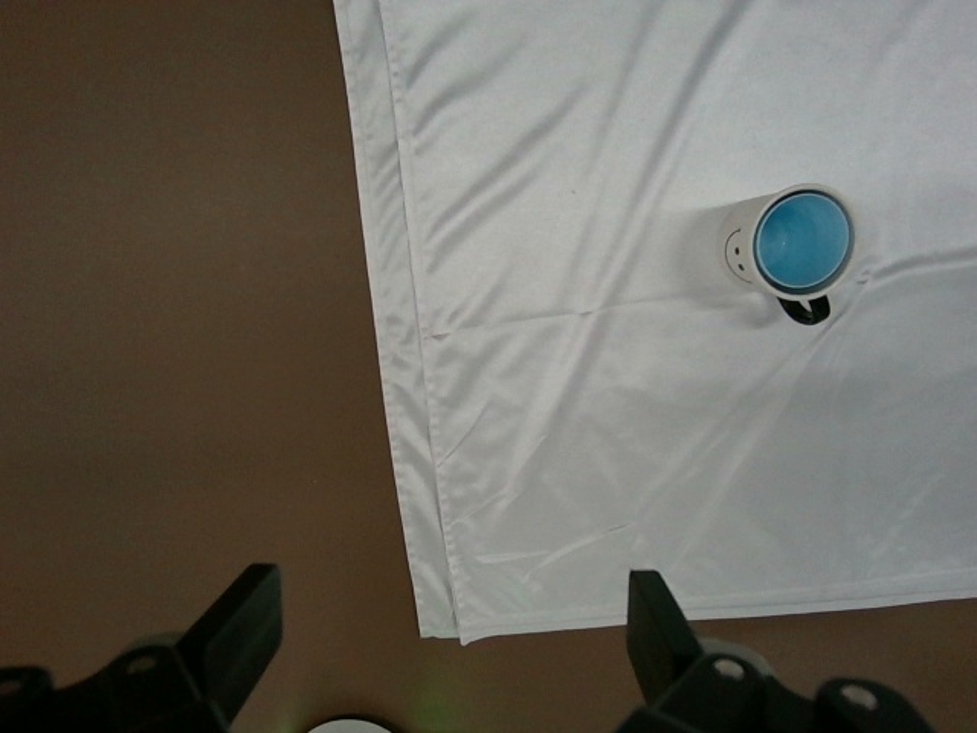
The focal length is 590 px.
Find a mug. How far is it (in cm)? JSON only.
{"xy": [785, 240], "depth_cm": 55.4}
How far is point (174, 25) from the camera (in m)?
0.525
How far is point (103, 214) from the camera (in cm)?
55.7
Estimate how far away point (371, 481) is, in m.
0.615
